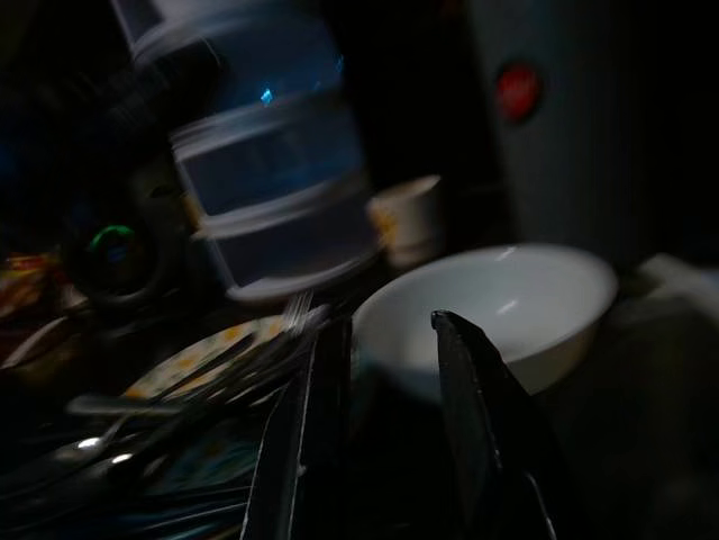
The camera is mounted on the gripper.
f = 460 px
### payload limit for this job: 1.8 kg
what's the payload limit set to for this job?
the payload limit is 1.8 kg.

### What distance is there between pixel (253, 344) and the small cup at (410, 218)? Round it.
Around 22 cm.

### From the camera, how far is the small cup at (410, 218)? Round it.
Around 50 cm.

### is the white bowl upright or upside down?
upright

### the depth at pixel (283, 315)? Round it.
Around 40 cm.

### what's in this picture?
a white bowl sits in front of the gripper's dark jaws, with a patterned plate, some cutlery, a pale cup and a stack of bluish containers around it.

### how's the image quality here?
dark and blurry

